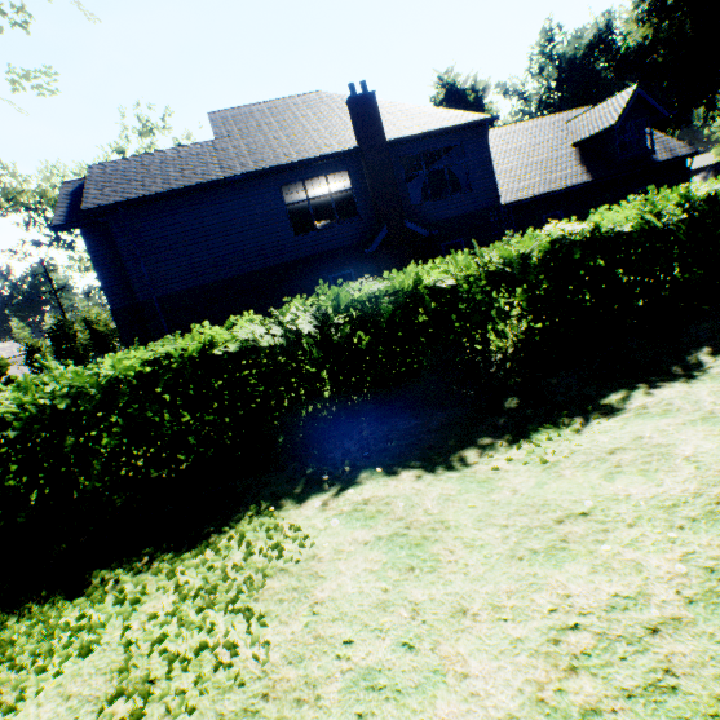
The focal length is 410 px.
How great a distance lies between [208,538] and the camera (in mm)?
5114

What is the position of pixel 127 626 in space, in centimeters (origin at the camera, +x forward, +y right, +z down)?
(393, -220, 250)

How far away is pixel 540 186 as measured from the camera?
1825cm

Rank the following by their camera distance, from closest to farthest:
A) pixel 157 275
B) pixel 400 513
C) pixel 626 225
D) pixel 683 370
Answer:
1. pixel 400 513
2. pixel 683 370
3. pixel 626 225
4. pixel 157 275

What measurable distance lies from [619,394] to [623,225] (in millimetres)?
3696

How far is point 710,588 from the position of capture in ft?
9.90

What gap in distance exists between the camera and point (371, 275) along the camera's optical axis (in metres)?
16.9

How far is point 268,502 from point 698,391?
6.02 m

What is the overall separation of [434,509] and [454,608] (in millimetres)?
1310

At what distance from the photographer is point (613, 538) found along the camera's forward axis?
12.1 ft

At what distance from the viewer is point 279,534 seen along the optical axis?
15.6 feet

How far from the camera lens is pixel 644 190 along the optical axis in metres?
19.7

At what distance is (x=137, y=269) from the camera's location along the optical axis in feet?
48.7

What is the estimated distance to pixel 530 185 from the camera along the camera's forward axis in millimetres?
18384

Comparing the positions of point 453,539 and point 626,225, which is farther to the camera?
point 626,225

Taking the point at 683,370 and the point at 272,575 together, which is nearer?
the point at 272,575

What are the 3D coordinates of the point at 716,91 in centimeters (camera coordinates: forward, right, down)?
(5275, 4550, -3447)

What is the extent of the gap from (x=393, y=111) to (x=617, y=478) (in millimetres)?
18110

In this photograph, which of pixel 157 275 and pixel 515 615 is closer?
pixel 515 615

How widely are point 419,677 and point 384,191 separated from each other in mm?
15753

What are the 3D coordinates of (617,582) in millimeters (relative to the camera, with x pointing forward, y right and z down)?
(3274, 1981, 1711)

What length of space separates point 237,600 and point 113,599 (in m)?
1.66

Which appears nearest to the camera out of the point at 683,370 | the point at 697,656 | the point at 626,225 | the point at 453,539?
the point at 697,656
